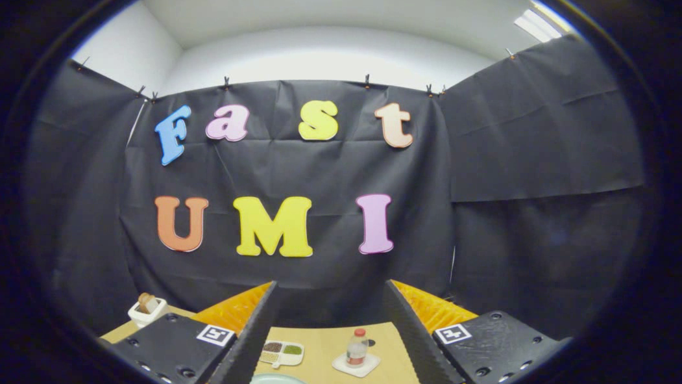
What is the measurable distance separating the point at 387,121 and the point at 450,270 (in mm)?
950

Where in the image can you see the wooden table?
(323, 370)

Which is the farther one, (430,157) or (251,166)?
(430,157)

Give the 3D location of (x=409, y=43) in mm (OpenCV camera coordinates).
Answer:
(608, -1494, 1301)

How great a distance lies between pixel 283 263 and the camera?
0.829 metres

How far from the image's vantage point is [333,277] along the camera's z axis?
0.849m

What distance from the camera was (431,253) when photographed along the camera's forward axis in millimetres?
898

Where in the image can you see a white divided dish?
(281, 352)

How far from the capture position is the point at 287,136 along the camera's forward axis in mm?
955

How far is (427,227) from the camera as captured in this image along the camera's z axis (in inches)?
36.63

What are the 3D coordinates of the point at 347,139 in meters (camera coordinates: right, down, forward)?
(0.033, -0.299, 1.009)

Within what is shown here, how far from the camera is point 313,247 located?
871 mm

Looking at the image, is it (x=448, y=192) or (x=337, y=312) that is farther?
(x=448, y=192)

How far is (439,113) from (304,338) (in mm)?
1483

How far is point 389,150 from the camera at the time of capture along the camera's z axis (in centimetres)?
103.1

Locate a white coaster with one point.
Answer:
[356, 365]

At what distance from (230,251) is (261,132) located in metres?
0.659

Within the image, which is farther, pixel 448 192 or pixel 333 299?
pixel 448 192

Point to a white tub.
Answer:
(147, 309)

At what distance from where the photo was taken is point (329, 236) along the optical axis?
89.3 centimetres

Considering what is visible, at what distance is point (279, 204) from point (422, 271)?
75.7 centimetres
